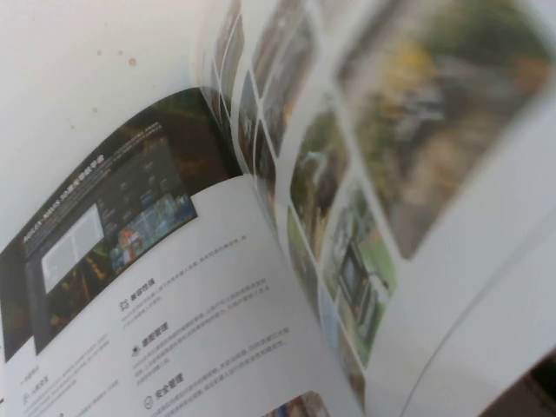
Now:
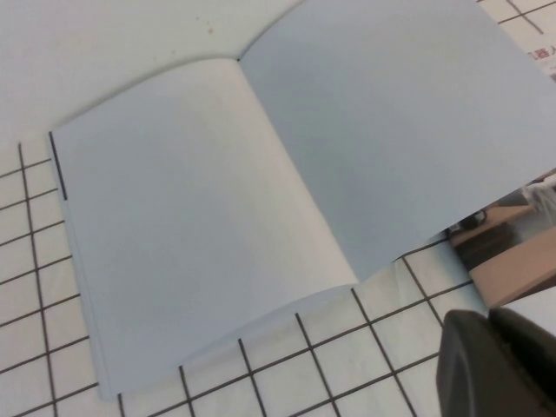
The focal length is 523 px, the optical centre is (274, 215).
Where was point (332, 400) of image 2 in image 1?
out of view
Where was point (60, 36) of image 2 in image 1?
out of view
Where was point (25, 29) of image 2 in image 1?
out of view
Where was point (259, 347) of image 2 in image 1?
out of view
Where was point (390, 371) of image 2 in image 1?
out of view
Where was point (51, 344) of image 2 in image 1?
out of view
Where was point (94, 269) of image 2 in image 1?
out of view
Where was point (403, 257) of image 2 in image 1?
out of view
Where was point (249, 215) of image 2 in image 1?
[212, 359]
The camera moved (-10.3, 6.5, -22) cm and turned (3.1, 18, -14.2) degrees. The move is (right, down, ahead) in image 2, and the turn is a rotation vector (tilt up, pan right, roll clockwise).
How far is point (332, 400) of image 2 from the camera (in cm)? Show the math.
Same point in image 1: out of view, so can't triangulate
Depth by eye ≈ 37.8 cm
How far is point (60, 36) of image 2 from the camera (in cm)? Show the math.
Same point in image 1: out of view, so can't triangulate
Depth by eye ≈ 46.4 cm
